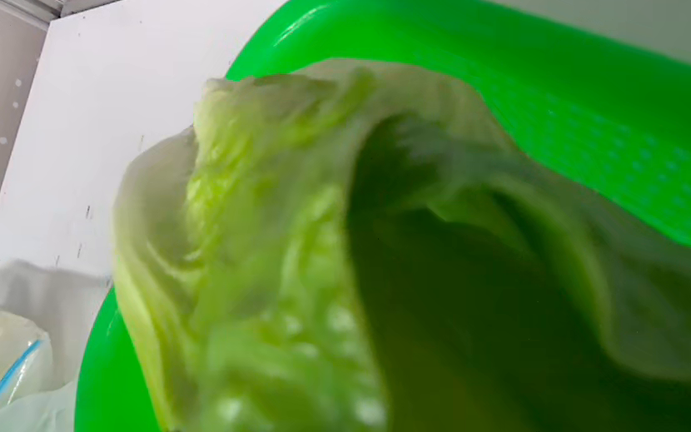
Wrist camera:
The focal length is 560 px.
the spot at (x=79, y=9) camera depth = 0.638 m.
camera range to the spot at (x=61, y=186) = 0.540 m.
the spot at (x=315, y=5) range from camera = 0.244 m.
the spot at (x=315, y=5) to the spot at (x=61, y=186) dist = 0.414 m.
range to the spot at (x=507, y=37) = 0.190 m.
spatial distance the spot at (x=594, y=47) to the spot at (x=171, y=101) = 0.357 m.
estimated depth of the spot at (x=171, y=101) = 0.456 m.
